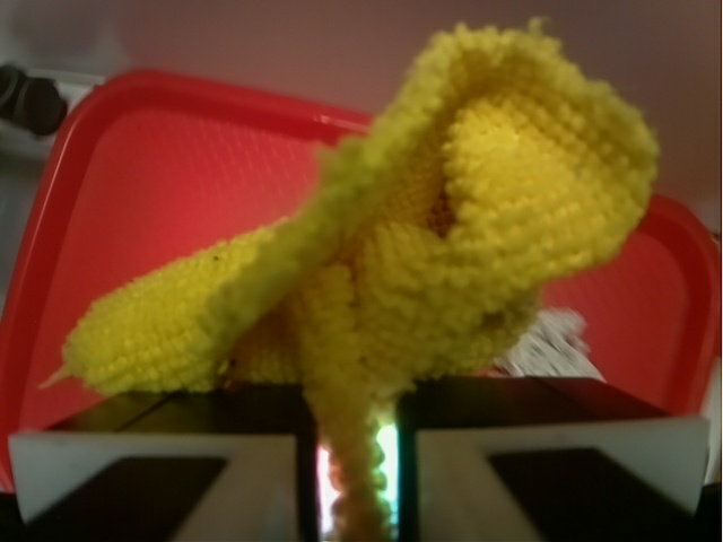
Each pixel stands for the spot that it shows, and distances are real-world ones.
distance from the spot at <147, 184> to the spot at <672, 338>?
0.340 m
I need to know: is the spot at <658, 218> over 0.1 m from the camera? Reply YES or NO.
YES
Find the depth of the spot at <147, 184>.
0.230 m
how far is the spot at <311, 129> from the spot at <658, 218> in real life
0.216 m
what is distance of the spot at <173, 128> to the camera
0.231 m
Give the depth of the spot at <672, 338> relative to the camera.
0.211 m
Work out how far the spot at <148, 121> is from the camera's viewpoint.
0.232 m
